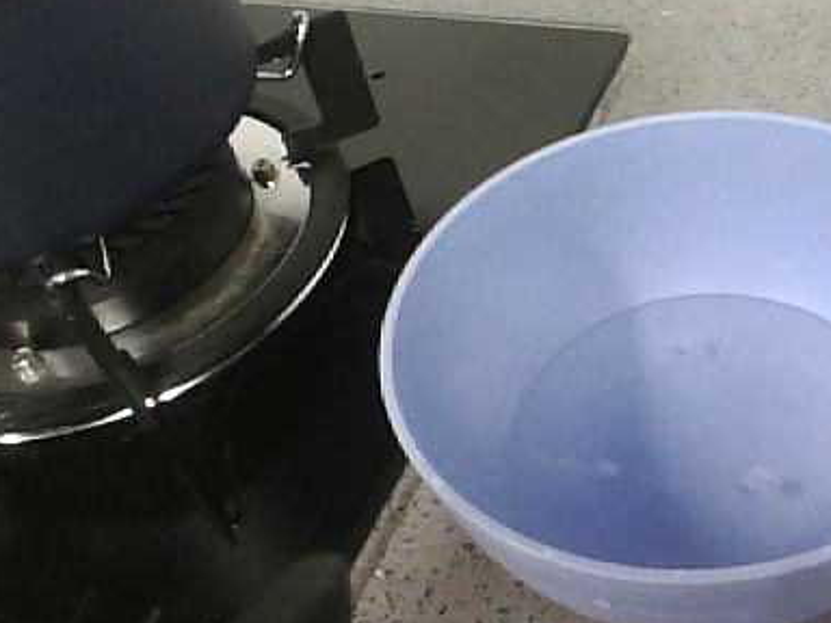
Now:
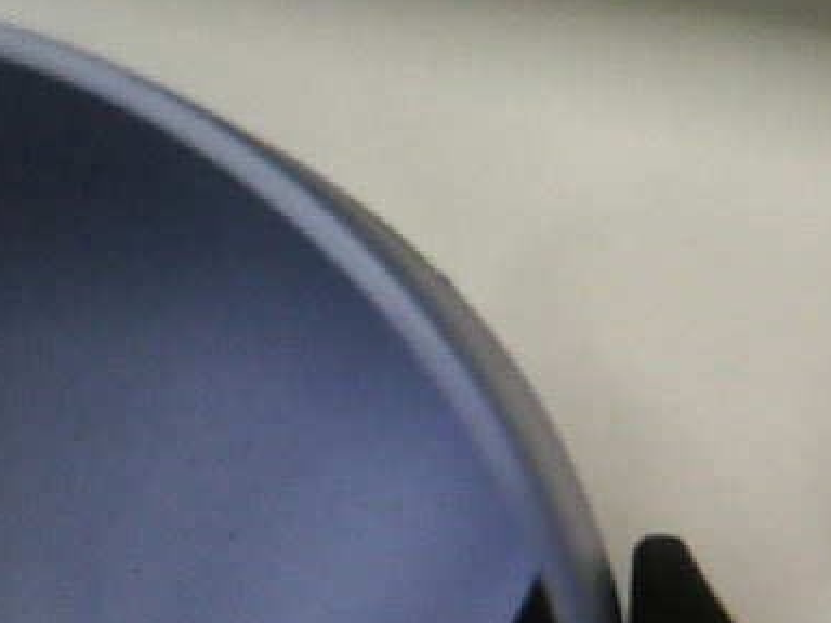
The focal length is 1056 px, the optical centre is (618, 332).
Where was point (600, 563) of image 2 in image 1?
on the gripper
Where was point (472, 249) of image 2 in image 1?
out of view
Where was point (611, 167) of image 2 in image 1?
out of view
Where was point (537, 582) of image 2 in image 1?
on the gripper
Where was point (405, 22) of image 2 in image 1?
out of view
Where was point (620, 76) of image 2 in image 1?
out of view
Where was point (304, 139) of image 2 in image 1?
out of view
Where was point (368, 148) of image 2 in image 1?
out of view
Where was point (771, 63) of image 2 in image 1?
out of view
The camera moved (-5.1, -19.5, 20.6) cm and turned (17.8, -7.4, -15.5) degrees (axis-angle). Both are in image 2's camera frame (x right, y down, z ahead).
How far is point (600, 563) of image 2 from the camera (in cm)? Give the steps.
In image 1: it moves with the camera, so can't triangulate
Estimated depth ≈ 10.7 cm
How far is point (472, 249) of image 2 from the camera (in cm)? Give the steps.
In image 1: out of view, so can't triangulate
Estimated depth ≈ 40.5 cm
